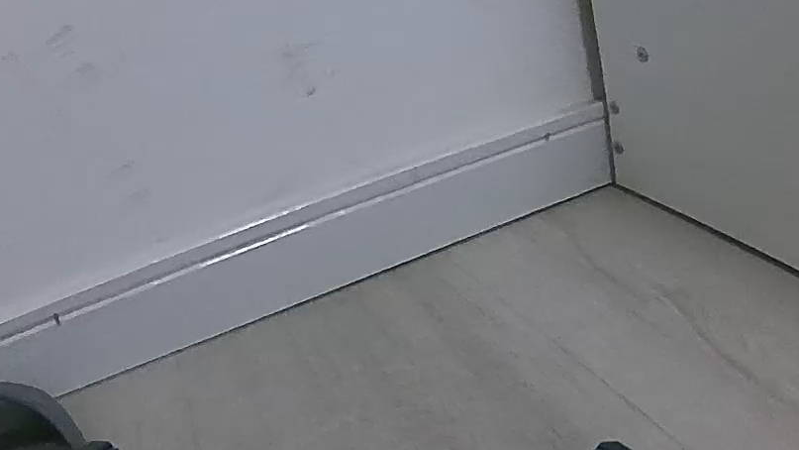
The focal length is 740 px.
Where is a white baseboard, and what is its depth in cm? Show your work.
Pixel: (298, 255)
Opposite edges: (177, 254), (209, 337)
Size in pixels = √((209 − 177)² + (337 − 254)²) = 89 px
Real size ≈ 6.0 cm
Distance from the camera = focal length × real size ÷ size in pixels = 740 × 6.0 ÷ 89 = 49.9 cm
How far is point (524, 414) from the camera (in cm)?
35.6
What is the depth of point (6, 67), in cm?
39.0
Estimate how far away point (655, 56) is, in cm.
45.8
